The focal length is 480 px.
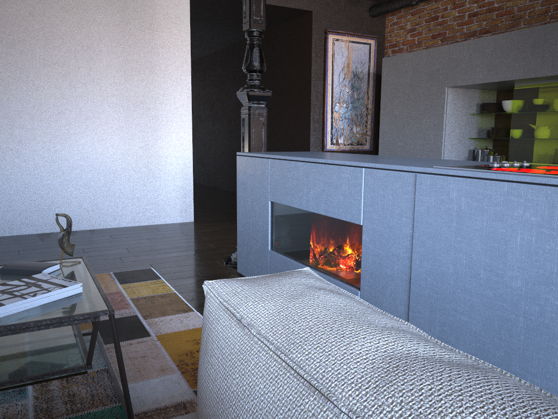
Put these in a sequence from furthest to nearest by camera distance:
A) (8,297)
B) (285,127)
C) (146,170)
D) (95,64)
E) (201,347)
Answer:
(285,127) > (146,170) > (95,64) > (8,297) > (201,347)

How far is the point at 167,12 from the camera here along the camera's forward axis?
4.95 m

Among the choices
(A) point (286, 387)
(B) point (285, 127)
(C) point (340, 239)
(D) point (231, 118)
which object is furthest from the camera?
(D) point (231, 118)

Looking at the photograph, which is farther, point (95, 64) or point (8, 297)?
point (95, 64)

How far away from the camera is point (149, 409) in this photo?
1671mm

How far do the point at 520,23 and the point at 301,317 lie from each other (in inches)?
191

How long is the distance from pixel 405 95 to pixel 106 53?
9.96ft

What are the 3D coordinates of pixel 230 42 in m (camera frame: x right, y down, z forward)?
(-0.77, -2.71, 7.73)

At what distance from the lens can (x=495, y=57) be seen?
4.07 m

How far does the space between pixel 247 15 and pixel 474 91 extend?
2.52 metres

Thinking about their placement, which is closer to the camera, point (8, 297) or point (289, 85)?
point (8, 297)

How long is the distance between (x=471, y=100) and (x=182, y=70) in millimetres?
2945

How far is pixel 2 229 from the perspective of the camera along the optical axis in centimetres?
452

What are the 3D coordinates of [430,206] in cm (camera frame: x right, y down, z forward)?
(54, -2, 173)

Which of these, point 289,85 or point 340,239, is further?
point 289,85

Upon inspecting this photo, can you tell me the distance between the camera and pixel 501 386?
0.57 metres

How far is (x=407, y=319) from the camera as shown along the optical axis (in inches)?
74.1

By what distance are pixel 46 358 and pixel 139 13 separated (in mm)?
4079

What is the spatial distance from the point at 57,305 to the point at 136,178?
3633mm

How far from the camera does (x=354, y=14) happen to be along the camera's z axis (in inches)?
237

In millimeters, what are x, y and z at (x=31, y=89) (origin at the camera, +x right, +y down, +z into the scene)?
(-2290, -1135, 4469)

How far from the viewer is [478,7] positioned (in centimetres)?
500

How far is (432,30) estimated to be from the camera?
5.56m
